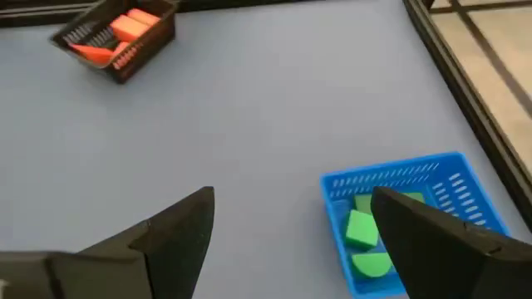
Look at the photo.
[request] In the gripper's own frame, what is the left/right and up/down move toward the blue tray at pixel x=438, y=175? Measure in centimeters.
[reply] 17.4 cm right, then 7.0 cm down.
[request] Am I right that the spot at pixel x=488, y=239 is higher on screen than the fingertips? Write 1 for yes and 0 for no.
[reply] 0.
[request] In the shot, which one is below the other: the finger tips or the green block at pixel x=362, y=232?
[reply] The green block at pixel x=362, y=232.
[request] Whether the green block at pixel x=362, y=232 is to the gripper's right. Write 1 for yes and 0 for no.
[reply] 1
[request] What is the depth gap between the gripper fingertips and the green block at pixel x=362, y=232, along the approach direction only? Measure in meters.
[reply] Approximately 0.114 m.
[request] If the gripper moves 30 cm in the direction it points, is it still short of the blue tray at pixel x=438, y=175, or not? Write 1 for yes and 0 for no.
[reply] 0
